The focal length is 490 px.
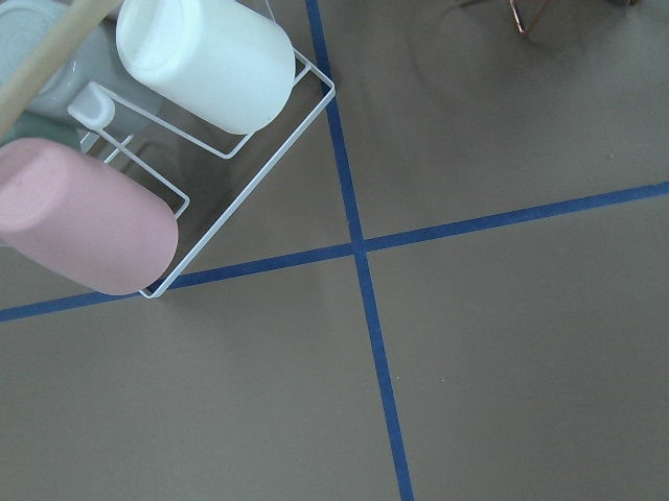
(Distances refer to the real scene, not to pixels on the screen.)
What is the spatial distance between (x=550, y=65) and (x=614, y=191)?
0.373ft

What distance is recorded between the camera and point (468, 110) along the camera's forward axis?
1.297ft

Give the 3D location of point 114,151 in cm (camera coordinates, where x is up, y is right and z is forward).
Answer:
(8.7, -18.8, 41.4)

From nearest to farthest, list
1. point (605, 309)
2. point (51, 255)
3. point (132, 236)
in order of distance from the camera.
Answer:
1. point (51, 255)
2. point (132, 236)
3. point (605, 309)

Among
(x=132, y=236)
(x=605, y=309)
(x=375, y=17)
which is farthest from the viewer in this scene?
(x=375, y=17)

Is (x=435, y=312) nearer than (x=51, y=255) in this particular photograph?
No

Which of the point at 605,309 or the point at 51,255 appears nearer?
the point at 51,255

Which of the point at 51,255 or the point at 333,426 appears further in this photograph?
the point at 333,426

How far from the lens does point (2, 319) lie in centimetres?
41.9

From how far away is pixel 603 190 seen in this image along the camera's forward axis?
1.260 ft

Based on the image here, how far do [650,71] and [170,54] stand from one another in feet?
1.20

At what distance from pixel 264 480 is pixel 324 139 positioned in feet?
0.93

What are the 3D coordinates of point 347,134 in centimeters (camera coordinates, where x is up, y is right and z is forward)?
(9.9, 1.0, 40.3)

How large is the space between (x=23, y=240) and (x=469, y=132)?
32.1cm

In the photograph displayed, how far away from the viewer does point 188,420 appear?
1.320 feet

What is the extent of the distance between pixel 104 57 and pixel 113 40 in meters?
0.01

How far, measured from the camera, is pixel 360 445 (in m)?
0.39

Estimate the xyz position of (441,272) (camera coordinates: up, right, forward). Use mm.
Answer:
(-16, 86, 392)

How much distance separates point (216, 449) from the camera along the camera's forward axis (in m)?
0.40

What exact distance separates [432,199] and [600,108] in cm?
15.2

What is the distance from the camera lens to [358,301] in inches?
15.59

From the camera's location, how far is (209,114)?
29.2 cm

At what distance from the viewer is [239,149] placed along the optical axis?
0.41 metres
